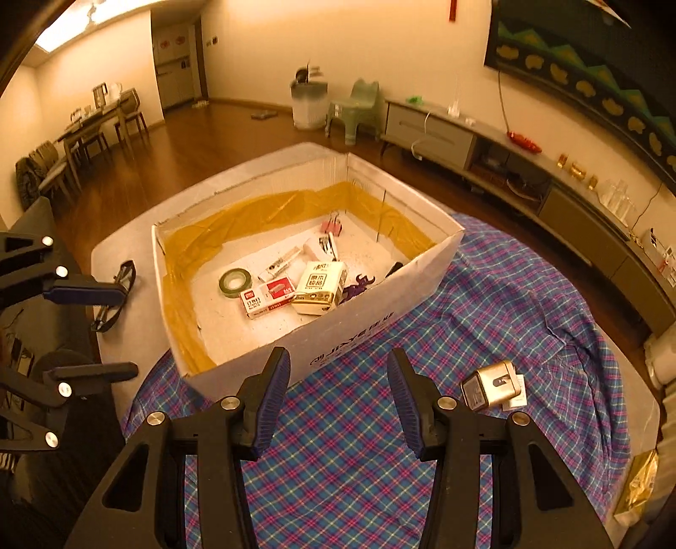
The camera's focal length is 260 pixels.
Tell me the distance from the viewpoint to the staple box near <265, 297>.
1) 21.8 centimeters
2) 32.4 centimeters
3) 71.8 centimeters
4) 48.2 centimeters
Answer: 2
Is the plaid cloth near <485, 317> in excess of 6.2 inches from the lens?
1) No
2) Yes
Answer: 2
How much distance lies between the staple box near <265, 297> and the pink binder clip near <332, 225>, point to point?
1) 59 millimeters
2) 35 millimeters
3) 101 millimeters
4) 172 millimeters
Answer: 4
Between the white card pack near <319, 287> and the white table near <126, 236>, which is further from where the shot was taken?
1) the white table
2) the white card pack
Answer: 1
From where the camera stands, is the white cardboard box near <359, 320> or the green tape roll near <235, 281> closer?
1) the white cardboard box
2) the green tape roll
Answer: 1
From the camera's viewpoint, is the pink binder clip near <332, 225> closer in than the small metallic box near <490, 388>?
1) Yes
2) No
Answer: 2
